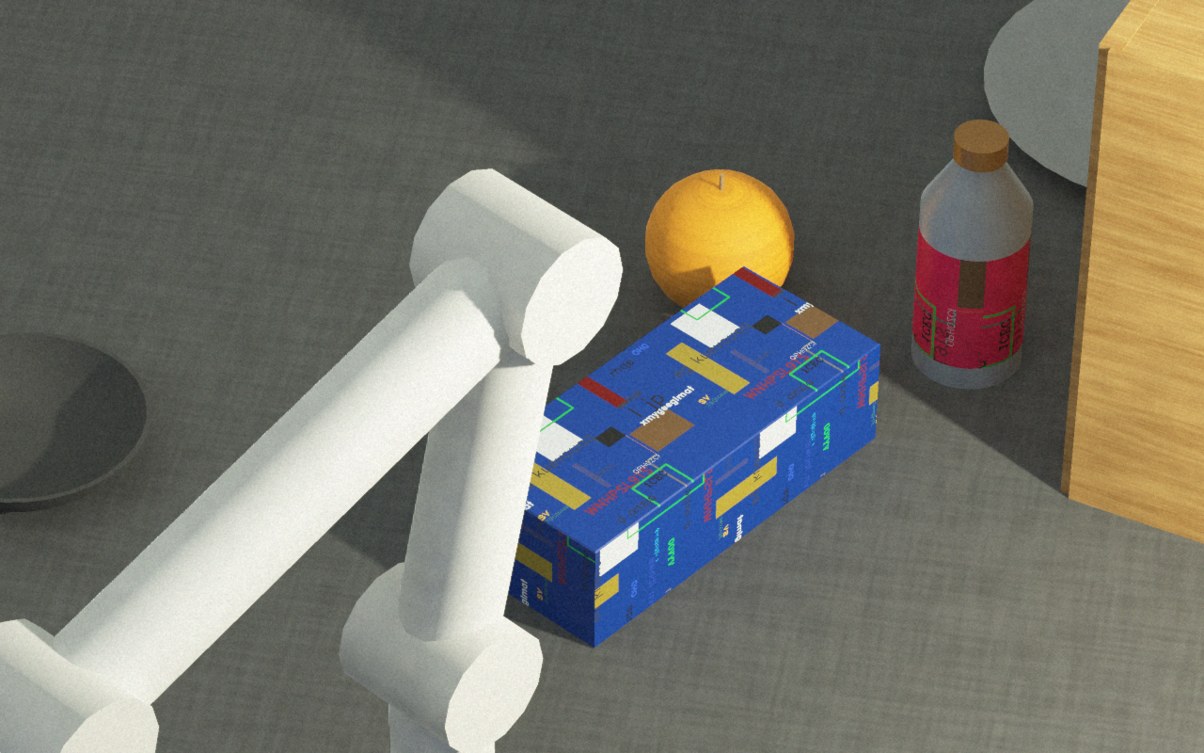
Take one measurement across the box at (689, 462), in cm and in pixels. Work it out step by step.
True size ≈ 11.9 cm
Endpoints: (611, 358), (743, 535)
Apparent size = √((743 - 611)² + (535 - 358)²) = 221 px
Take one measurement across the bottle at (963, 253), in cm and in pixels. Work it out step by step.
True size ≈ 6.1 cm
Endpoints: (917, 250), (1028, 258)
Apparent size = √((1028 - 917)² + (258 - 250)²) = 111 px
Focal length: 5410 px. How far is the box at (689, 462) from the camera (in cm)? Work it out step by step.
Distance = focal length × true size / apparent size = 5410 × 11.9 / 221 = 291.3 cm
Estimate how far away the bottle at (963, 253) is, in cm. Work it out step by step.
Distance = focal length × true size / apparent size = 5410 × 6.1 / 111 = 297.3 cm
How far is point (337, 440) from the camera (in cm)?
240.0
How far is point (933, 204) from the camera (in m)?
2.954
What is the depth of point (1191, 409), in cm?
286.5
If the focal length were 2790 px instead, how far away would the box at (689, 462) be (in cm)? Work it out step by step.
Distance = focal length × true size / apparent size = 2790 × 11.9 / 221 = 150.2 cm
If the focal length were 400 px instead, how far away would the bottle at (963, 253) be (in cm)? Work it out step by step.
Distance = focal length × true size / apparent size = 400 × 6.1 / 111 = 22.0 cm
